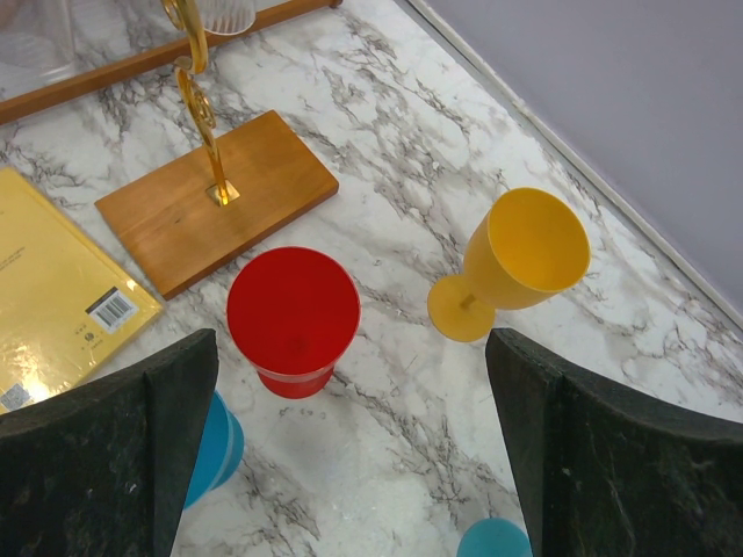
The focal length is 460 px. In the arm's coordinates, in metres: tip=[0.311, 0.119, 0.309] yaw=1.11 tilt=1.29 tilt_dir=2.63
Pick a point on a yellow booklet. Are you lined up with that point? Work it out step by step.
Yellow booklet: at (71, 304)
Where the gripper would land if it went straight down: (305, 427)
Offset right in the picture ≈ -0.213 m
Offset up in the picture ≈ 0.101 m
Picture right, in the arm's axes = (cos(yaw), sin(yaw)) = (cos(1.11), sin(1.11)) = (0.445, 0.896)
Picture up, in the arm's axes = (-sin(yaw), cos(yaw)) = (-0.896, 0.445)
Move = offset right * picture right + offset up * picture up = -0.213 * (0.445, 0.896) + 0.101 * (-0.896, 0.445) = (-0.185, -0.146) m
Target = tip + move = (0.311, 0.119) + (-0.185, -0.146) = (0.126, -0.027) m
Distance to move = sqrt((-0.185)^2 + (-0.146)^2) = 0.236 m
Lined up (within 0.02 m)? 0.236 >= 0.02, so no
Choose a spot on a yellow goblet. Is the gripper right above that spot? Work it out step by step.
Yellow goblet: at (527, 254)
Where the gripper would land if it went straight down: (305, 427)
Offset right in the picture ≈ 0.173 m
Offset up in the picture ≈ 0.129 m
Picture right, in the arm's axes = (cos(yaw), sin(yaw)) = (cos(1.11), sin(1.11)) = (0.445, 0.896)
Picture up, in the arm's axes = (-sin(yaw), cos(yaw)) = (-0.896, 0.445)
Move = offset right * picture right + offset up * picture up = 0.173 * (0.445, 0.896) + 0.129 * (-0.896, 0.445) = (-0.039, 0.212) m
Target = tip + move = (0.311, 0.119) + (-0.039, 0.212) = (0.272, 0.331) m
Distance to move = sqrt((-0.039)^2 + 0.212^2) = 0.216 m
Lined up (within 0.02 m)? 0.216 >= 0.02, so no
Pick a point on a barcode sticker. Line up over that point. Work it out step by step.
Barcode sticker: at (114, 308)
Where the gripper would land if it went straight down: (305, 427)
Offset right in the picture ≈ -0.177 m
Offset up in the picture ≈ 0.100 m
Picture right, in the arm's axes = (cos(yaw), sin(yaw)) = (cos(1.11), sin(1.11)) = (0.445, 0.896)
Picture up, in the arm's axes = (-sin(yaw), cos(yaw)) = (-0.896, 0.445)
Move = offset right * picture right + offset up * picture up = -0.177 * (0.445, 0.896) + 0.100 * (-0.896, 0.445) = (-0.168, -0.114) m
Target = tip + move = (0.311, 0.119) + (-0.168, -0.114) = (0.143, 0.005) m
Distance to move = sqrt((-0.168)^2 + (-0.114)^2) = 0.203 m
Already lined up (within 0.02 m)? 0.203 >= 0.02, so no
